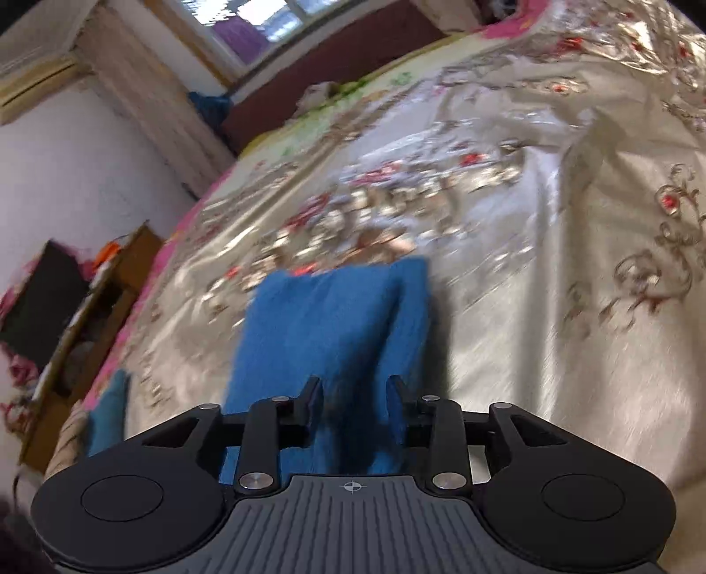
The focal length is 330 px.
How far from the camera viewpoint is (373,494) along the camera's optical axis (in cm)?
5.4

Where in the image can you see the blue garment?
(335, 326)

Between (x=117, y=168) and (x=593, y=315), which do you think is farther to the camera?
(x=117, y=168)

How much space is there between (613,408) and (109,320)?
5.419ft

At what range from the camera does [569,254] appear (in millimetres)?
185

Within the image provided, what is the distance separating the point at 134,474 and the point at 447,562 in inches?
2.37

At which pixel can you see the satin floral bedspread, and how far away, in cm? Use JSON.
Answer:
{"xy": [529, 264], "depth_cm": 21.0}

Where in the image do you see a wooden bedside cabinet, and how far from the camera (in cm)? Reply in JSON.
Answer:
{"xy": [102, 318], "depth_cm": 123.3}

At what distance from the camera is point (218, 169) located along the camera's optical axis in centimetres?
212.9

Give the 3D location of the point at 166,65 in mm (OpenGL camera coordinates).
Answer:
(-1427, 1815, -1683)

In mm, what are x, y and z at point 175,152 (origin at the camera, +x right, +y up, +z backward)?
(-1348, 1150, -2025)

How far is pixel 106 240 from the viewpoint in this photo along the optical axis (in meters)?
1.641

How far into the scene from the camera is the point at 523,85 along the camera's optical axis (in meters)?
0.363

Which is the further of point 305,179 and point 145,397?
point 305,179

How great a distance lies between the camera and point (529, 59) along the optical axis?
1.324 feet

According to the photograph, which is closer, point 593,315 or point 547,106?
point 593,315

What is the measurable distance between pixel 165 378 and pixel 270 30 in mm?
2526

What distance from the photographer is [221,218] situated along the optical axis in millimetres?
854

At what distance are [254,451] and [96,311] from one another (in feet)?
5.490

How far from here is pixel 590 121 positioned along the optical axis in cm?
24.2
